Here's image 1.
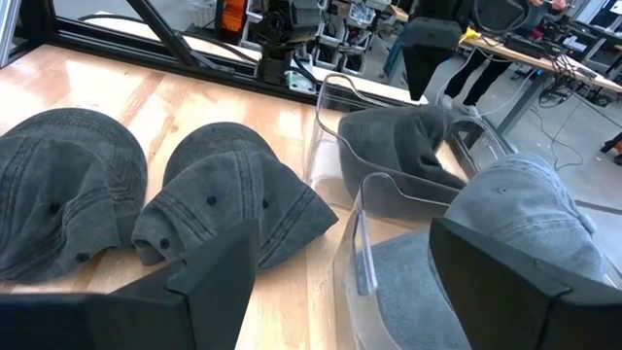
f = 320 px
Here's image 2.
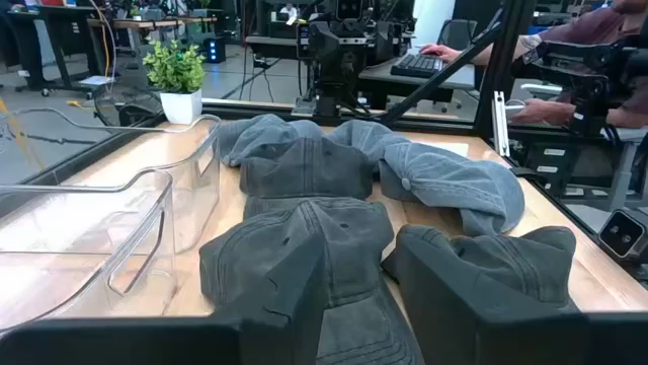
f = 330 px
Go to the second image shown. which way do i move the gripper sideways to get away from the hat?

left

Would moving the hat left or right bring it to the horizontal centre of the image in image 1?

right

